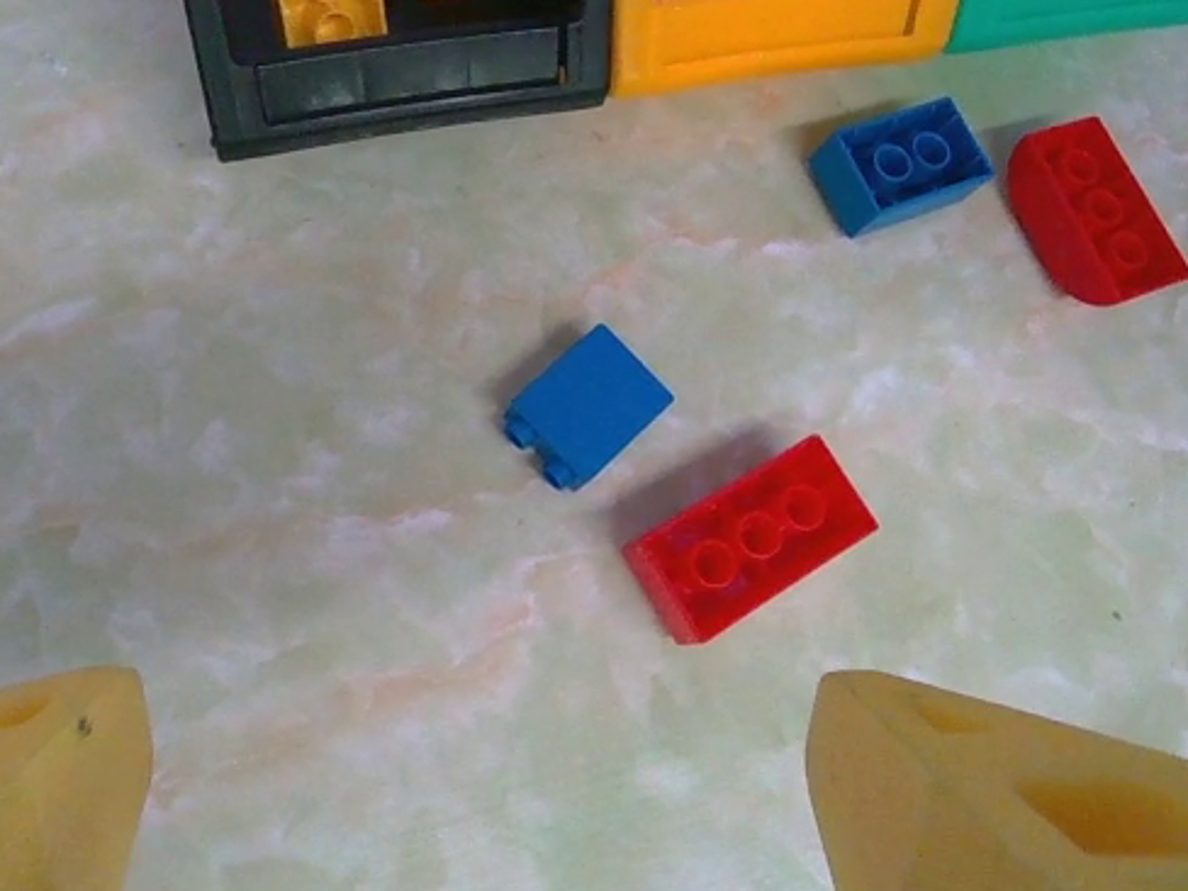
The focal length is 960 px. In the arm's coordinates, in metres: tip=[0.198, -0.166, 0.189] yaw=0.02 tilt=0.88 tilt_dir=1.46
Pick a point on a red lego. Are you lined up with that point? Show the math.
Red lego: pixel (789, 517)
Spot straight below the gripper: (375, 697)
Error right in the picture: about 0.114 m
Error up in the picture: about 0.050 m
Picture right, in the arm's axes = (cos(yaw), sin(yaw)) = (cos(0.02), sin(0.02)) = (1.000, 0.020)
Picture up, in the arm's axes = (-sin(yaw), cos(yaw)) = (-0.020, 1.000)
Move = error right * picture right + error up * picture up = 0.114 * (1.000, 0.020) + 0.050 * (-0.020, 1.000) = (0.113, 0.052) m
Goal = tip + move = (0.198, -0.166) + (0.113, 0.052) = (0.311, -0.114) m
Distance to move = sqrt(0.113^2 + 0.052^2) = 0.124 m
Lined up (within 0.02 m)? 0.124 >= 0.02, so no
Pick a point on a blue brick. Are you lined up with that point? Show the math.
Blue brick: pixel (595, 398)
Spot straight below the gripper: (375, 697)
Error right in the picture: about 0.059 m
Error up in the picture: about 0.083 m
Picture right, in the arm's axes = (cos(yaw), sin(yaw)) = (cos(0.02), sin(0.02)) = (1.000, 0.020)
Picture up, in the arm's axes = (-sin(yaw), cos(yaw)) = (-0.020, 1.000)
Move = error right * picture right + error up * picture up = 0.059 * (1.000, 0.020) + 0.083 * (-0.020, 1.000) = (0.057, 0.084) m
Goal = tip + move = (0.198, -0.166) + (0.057, 0.084) = (0.255, -0.082) m
Distance to move = sqrt(0.057^2 + 0.084^2) = 0.102 m
Lined up (within 0.02 m)? 0.102 >= 0.02, so no
